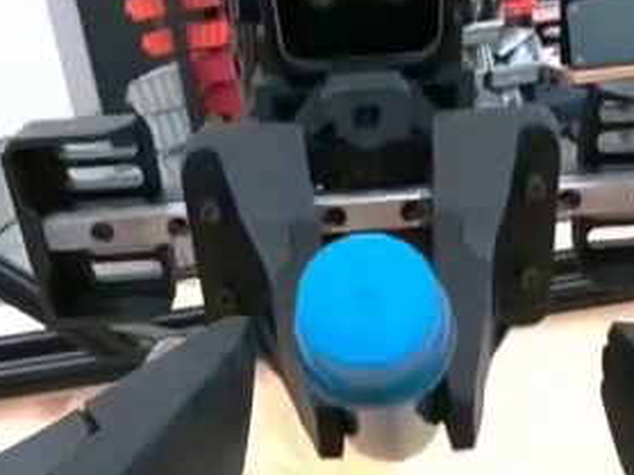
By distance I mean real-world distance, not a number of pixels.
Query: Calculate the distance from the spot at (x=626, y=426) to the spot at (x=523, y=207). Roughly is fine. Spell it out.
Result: three inches
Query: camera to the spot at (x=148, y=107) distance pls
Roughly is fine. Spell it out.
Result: ninety-nine inches
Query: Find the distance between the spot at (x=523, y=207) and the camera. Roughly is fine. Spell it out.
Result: seven inches
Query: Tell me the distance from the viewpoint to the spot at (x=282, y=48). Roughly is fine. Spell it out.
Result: eight inches
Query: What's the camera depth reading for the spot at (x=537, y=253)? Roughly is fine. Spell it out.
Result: seven inches
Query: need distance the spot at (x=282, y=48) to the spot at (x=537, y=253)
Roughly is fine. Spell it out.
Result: three inches
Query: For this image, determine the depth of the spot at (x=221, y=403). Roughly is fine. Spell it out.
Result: three inches
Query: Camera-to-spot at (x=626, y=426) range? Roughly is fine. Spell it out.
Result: four inches
